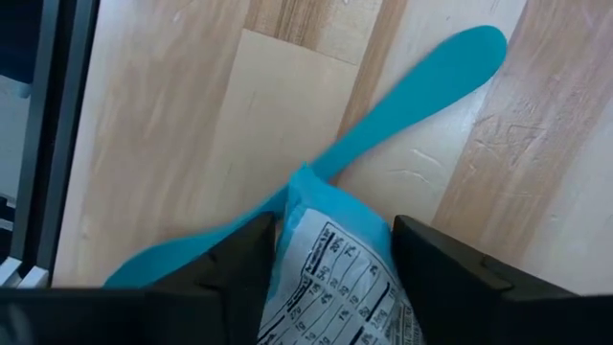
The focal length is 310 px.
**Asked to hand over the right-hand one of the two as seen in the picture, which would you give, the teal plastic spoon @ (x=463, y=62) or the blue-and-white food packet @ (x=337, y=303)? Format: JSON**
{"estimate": "the teal plastic spoon"}

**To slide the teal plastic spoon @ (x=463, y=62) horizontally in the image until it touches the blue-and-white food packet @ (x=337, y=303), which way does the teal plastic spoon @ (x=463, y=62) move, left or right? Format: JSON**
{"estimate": "left"}

